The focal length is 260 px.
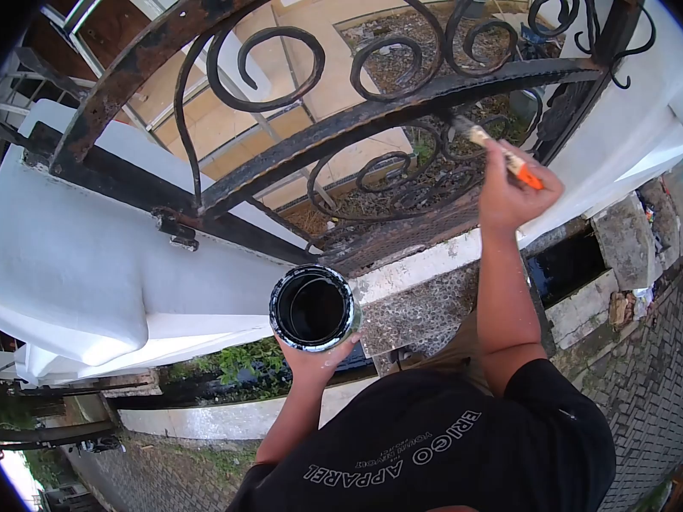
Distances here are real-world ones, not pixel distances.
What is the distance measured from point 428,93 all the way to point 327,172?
100.8 cm

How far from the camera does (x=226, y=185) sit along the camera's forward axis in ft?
1.10

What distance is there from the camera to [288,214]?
1327 mm

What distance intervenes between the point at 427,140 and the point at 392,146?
188mm

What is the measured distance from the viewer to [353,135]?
31.2 cm

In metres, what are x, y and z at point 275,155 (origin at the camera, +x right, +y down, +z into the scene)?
(-0.087, -0.132, 0.322)

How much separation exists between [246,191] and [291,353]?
0.23 m

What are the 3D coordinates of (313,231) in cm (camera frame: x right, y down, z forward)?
(-13.1, -11.5, 121.4)

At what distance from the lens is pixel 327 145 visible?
1.044ft

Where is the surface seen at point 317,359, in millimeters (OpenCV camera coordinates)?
(-32, 134, 324)

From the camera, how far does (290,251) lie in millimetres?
662

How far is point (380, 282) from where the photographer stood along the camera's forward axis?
3.859ft

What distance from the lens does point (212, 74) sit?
170 mm

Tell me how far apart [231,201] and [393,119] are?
0.25 metres

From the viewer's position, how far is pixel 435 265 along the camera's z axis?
1.12m

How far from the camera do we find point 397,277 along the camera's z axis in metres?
1.16
